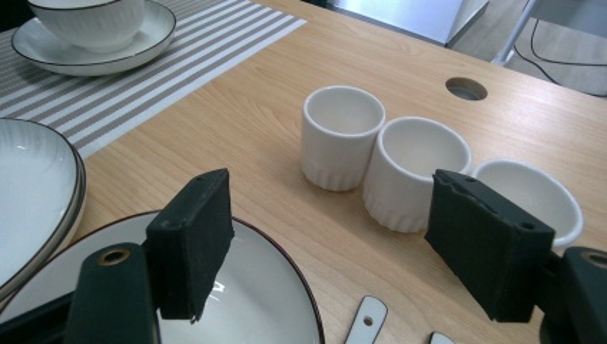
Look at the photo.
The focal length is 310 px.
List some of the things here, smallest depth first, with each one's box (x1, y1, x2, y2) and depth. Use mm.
white plate: [0, 212, 324, 344]; 153 mm
metal cutlery handle: [345, 295, 388, 344]; 195 mm
white ceramic cup: [472, 159, 583, 248]; 205 mm
white ceramic cup: [362, 118, 471, 232]; 207 mm
white plate: [0, 119, 86, 300]; 244 mm
white ceramic cup: [301, 86, 385, 191]; 273 mm
white bowl: [29, 0, 145, 53]; 332 mm
white plate: [13, 1, 176, 76]; 371 mm
gray striped placemat: [0, 0, 305, 158]; 436 mm

